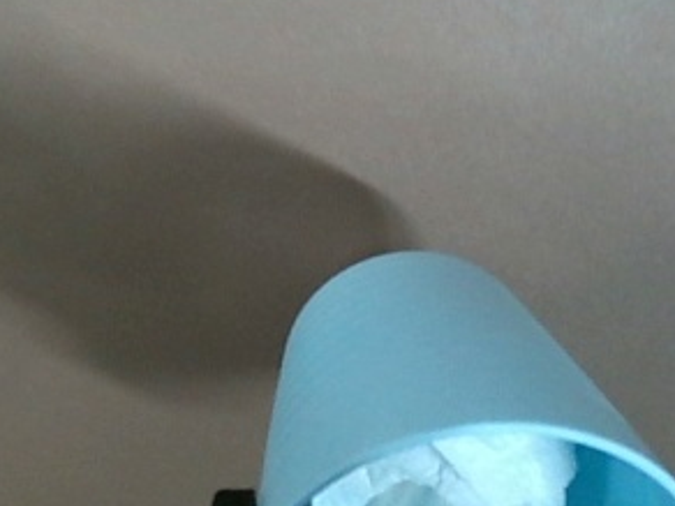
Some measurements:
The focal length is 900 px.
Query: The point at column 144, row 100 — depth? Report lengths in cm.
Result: 21.1 cm
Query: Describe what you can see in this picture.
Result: A light blue cup-like container holding crumpled white material is at the lower right against a plain brownish-grey surface, with a dark shadow stretching to the left.
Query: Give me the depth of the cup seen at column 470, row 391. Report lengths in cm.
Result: 13.4 cm
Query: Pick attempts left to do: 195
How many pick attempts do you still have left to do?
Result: There are 195 pick attempts left to do.
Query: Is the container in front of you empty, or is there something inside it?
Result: It has some crumpled white material inside it.
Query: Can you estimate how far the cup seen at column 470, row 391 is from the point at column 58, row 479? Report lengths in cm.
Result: 15.9 cm
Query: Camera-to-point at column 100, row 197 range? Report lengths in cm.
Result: 21.9 cm
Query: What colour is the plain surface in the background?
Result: Brownish grey
